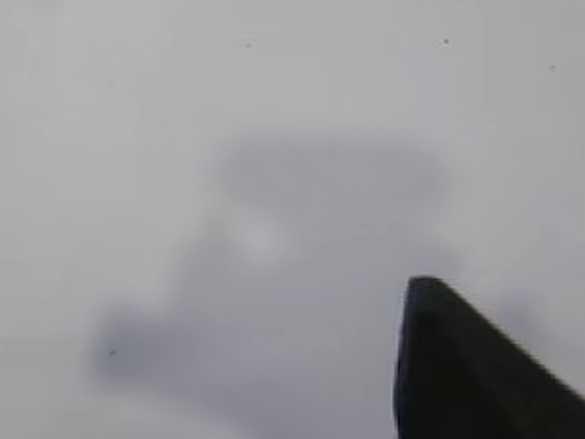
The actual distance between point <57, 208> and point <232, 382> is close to one hundred five millimetres.
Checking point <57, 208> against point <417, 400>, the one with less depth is point <417, 400>.
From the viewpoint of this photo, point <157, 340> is three hundred sixty-five millimetres away.
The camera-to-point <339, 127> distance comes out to four hundred thirty-six millimetres.
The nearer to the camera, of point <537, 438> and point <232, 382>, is point <537, 438>.
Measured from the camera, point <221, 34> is four hundred fifty-two millimetres away.
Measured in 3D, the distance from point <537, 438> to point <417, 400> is twenty-eight millimetres.
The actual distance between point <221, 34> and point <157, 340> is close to one hundred sixty-seven millimetres.
